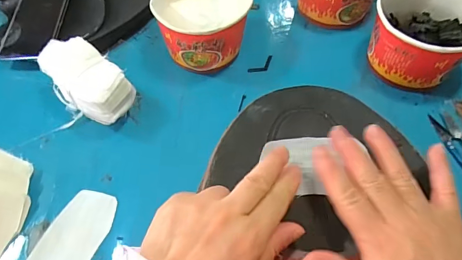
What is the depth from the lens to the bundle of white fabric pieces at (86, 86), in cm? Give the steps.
Edges: (45, 45), (127, 112)
True size across the view ~ 12.3 cm
Size in the image = sqrt((127 - 45)**2 + (112 - 45)**2) = 106 px
Focal length ~ 370 px
Distance from the camera = focal length * true size / size in the image = 370 * 12.3 / 106 = 42.9 cm
